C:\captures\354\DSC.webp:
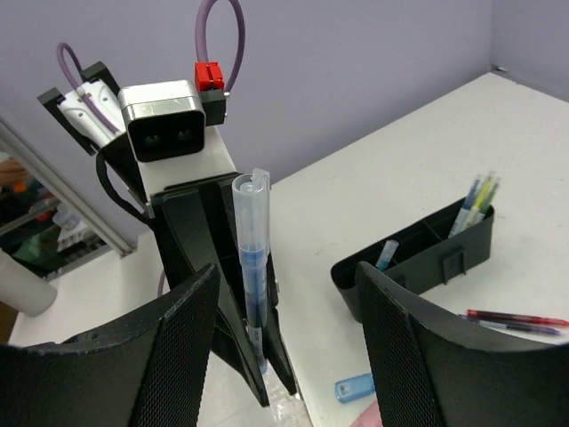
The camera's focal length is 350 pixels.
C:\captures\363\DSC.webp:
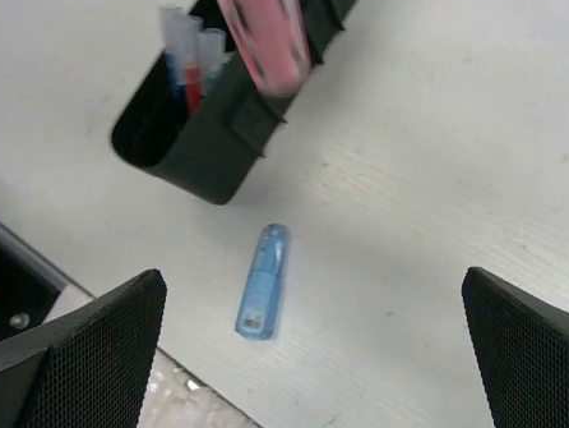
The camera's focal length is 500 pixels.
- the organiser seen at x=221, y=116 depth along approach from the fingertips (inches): 7.2
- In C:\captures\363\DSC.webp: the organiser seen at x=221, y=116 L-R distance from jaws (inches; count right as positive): -2.5
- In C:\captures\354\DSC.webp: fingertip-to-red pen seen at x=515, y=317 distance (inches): 17.3
